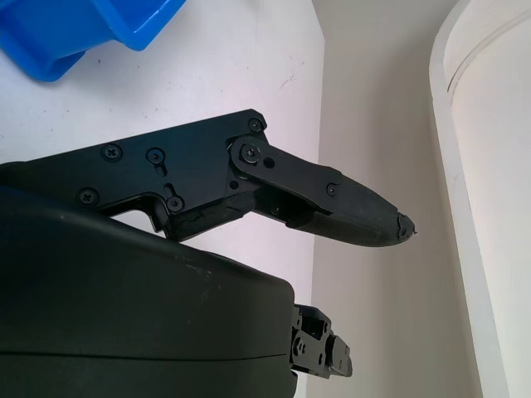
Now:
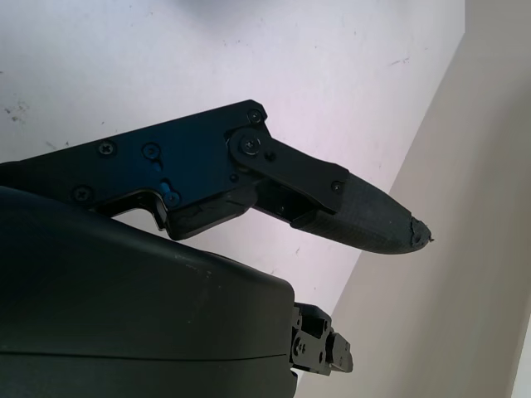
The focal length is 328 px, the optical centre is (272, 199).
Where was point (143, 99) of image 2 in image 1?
hidden
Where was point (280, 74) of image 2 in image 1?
hidden
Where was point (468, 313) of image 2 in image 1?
[414, 287]
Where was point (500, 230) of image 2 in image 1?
[411, 209]
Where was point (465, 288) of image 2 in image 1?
[404, 267]
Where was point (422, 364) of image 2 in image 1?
[396, 347]
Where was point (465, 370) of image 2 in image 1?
[429, 337]
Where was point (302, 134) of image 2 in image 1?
hidden
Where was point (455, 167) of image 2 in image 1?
[359, 168]
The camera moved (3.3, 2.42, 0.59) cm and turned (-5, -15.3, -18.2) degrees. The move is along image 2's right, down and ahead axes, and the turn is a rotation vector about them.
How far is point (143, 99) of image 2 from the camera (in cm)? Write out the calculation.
In image 1: hidden, so can't triangulate
Estimated depth: about 21.2 cm
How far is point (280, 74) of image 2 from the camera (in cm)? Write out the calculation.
In image 1: hidden, so can't triangulate
Estimated depth: about 30.4 cm
